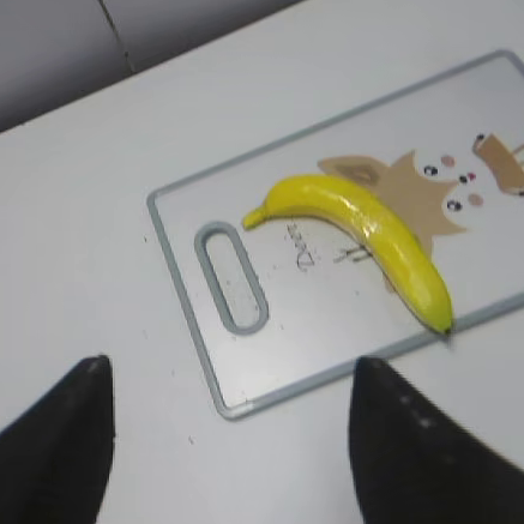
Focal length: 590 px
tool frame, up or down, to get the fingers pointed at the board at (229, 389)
down
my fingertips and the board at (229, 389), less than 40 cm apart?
yes
